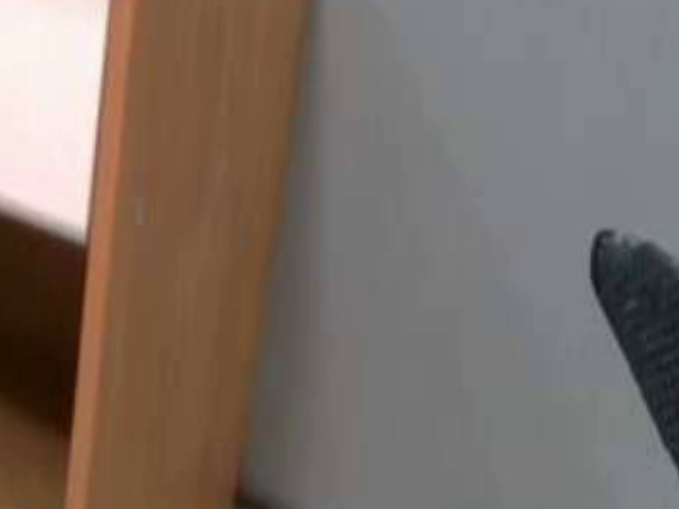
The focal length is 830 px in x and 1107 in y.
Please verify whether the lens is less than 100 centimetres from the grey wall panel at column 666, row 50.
Yes.
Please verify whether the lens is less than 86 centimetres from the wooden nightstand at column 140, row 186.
Yes.
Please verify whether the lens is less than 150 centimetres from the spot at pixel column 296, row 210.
Yes.
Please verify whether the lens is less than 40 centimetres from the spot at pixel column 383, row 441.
No.
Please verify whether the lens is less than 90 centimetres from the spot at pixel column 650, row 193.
Yes.
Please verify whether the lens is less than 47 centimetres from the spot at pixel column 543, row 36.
No.
